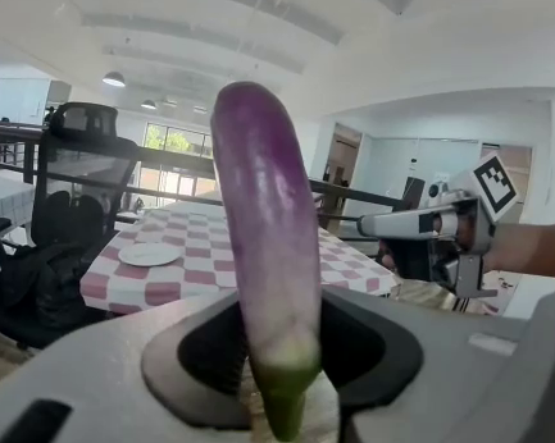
How far away does the point at [146, 119] sit from the point where this was shot (centimetres)? Answer: roughly 492 centimetres
Taking the point at [305, 81] as the closer one, how much farther is the point at [180, 86] (centimetres)? Answer: roughly 106 centimetres
Compute the depth of the point at [250, 176] in camera coordinates. I need it in centimetres. Answer: roughly 7 centimetres
How far away from the viewer does the point at [335, 146] sit (centimetres)? Answer: roughly 432 centimetres
Distance of the point at [178, 260] from the lens (centimetres)? Answer: roughly 54 centimetres
Please report the distance between the lens and the point at [203, 95]. I need it in centimetres. Answer: roughly 519 centimetres
